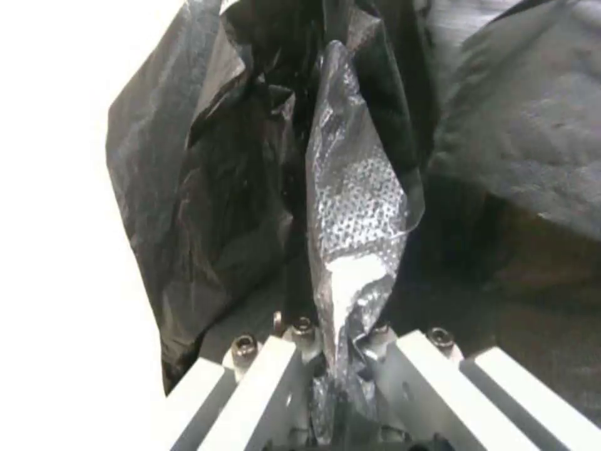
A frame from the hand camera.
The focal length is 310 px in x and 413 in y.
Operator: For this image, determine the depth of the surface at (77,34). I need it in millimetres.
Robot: 173
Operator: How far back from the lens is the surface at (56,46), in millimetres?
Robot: 172
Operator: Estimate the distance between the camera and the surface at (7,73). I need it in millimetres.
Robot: 168
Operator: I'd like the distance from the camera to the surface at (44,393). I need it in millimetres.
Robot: 217
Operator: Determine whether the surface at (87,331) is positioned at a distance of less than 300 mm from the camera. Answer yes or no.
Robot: Yes.
